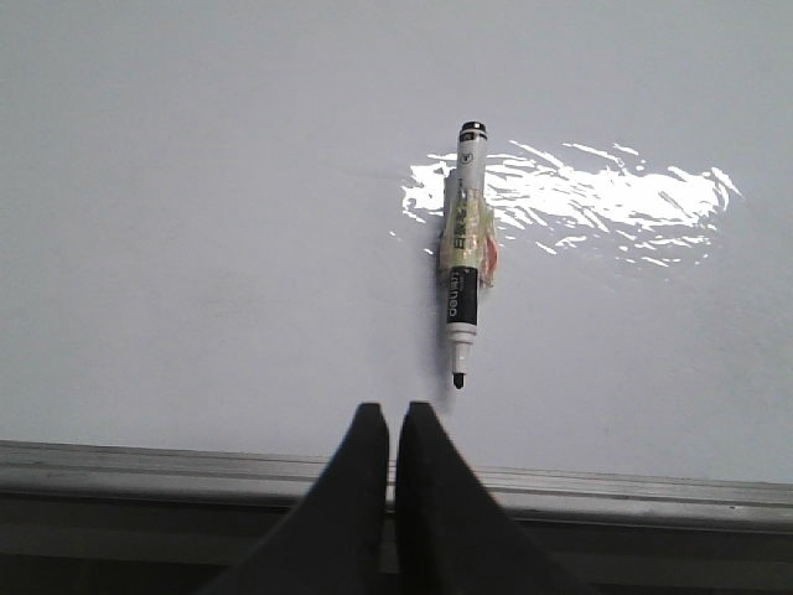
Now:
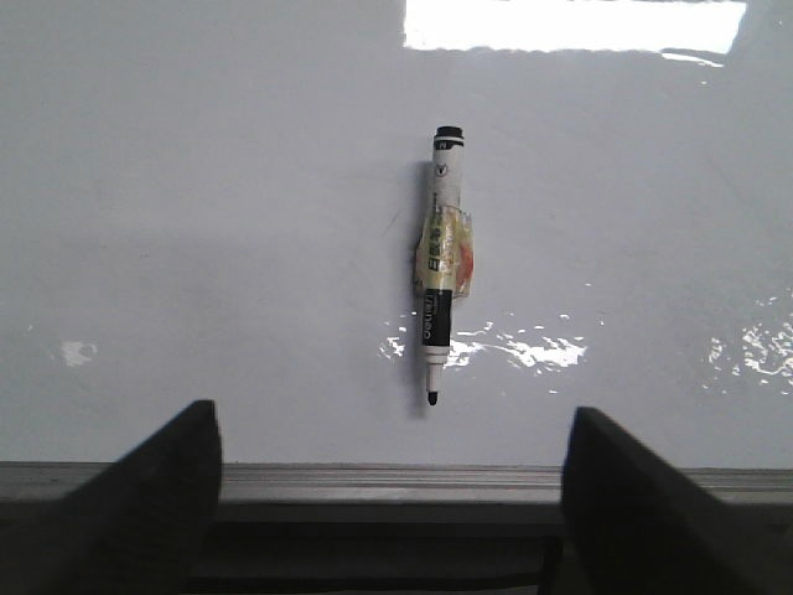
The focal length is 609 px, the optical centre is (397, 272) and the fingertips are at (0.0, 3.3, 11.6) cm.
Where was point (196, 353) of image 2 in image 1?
[215, 335]
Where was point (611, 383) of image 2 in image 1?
[647, 384]
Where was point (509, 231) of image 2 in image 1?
[532, 231]
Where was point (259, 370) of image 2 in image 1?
[278, 353]
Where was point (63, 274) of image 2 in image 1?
[87, 255]
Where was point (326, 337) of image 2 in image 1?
[346, 323]
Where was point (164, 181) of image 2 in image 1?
[190, 173]
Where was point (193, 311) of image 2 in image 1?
[214, 293]
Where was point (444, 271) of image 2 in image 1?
[470, 249]
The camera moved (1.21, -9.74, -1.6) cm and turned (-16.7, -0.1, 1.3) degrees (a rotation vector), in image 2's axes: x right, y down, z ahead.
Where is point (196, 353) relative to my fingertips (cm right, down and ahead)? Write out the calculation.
In image 1: (215, 335)
Lens distortion: small
Without the rotation = (215, 335) rotated by (16.7, 0.1, -1.3) degrees = (214, 160)
Disparity in y = 160 − 353 = -193 px
Pixels from centre = 160 − 272 = -112 px
Depth = (focal length × move down − pixels from centre × move ahead) / disparity = (609 × (-9.74) − (-112) × (-1.6)) / (-193) = (-5931.66 − 179.2) / (-193) = -6110.86 / (-193) = 31.7 cm
Right of the camera = (x − centre x) × depth / focal length = (196 − 397) × 31.7 / 609 = -10.5 cm
Down from the camera = (y − centre y) × depth / focal length = (353 − 272) × 31.7 / 609 = 4.2 cm
From the fingertips = (right, down, depth) − fingertips = (-10.5, 4.2, 31.7) − (0.0, 3.3, 11.6) = (-10.5, 0.9, 20.1) cm
Is that point where the fingertips would close? no
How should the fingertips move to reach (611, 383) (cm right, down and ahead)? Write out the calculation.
In image 1: (647, 384)
Lens distortion: small
Without the rotation = (647, 384) rotated by (16.7, 0.1, -1.3) degrees = (646, 199)
Disparity in y = 199 − 383 = -184 px
Pixels from centre = 199 − 272 = -73 px
Depth = (focal length × move down − pixels from centre × move ahead) / disparity = (609 × (-9.74) − (-73) × (-1.6)) / (-184) = (-5931.66 − 116.8) / (-184) = -6048.46 / (-184) = 32.9 cm
Right of the camera = (x − centre x) × depth / focal length = (611 − 397) × 32.9 / 609 = 11.6 cm
Down from the camera = (y − centre y) × depth / focal length = (383 − 272) × 32.9 / 609 = 6.0 cm
From the fingertips = (right, down, depth) − fingertips = (11.6, 6.0, 32.9) − (0.0, 3.3, 11.6) = (11.6, 2.7, 21.3) cm
Is that point where the fingertips would close? no
